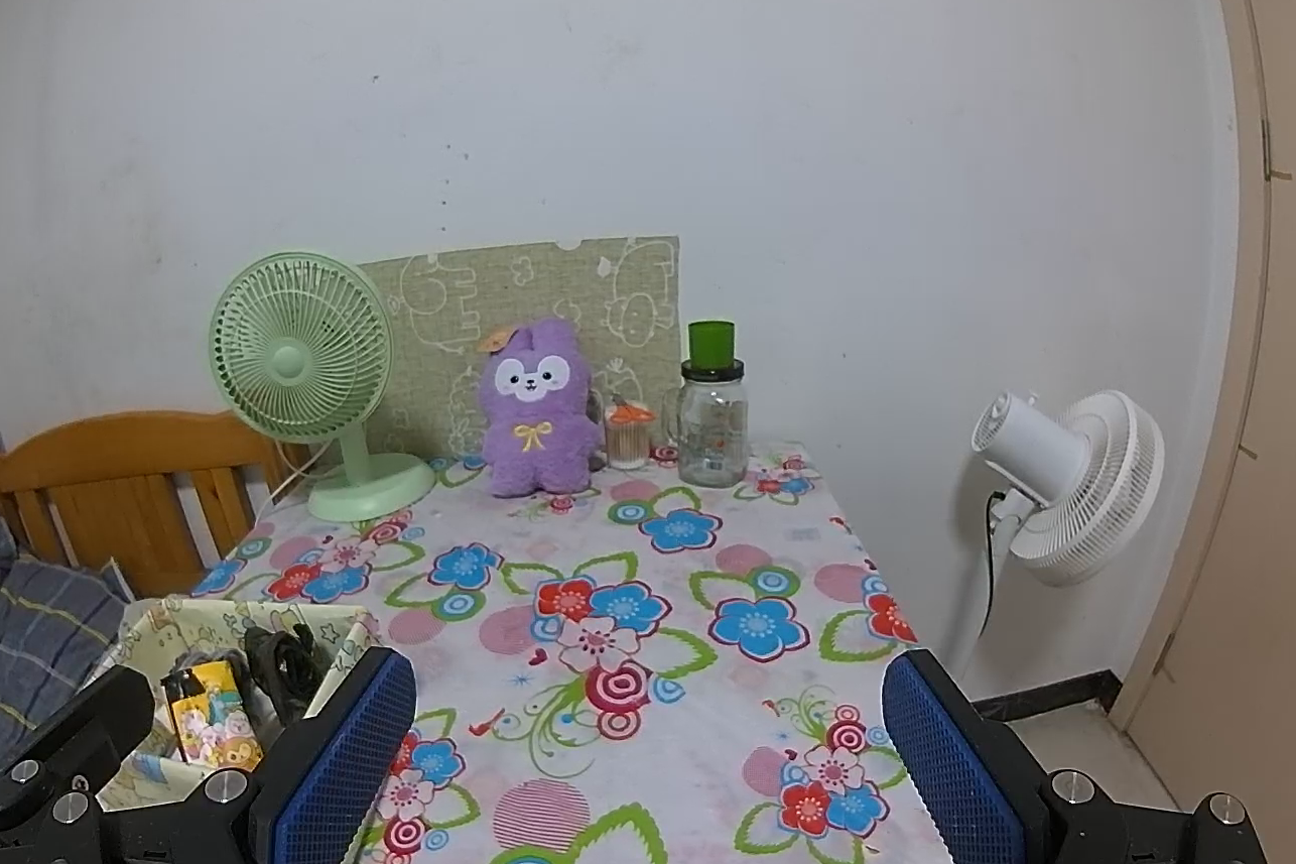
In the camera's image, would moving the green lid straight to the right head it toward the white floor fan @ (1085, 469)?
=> yes
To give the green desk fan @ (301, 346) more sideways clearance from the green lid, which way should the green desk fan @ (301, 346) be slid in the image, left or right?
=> left
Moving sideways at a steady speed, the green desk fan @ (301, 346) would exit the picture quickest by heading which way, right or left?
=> left
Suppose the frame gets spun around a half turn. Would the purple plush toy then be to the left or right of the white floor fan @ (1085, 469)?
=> right
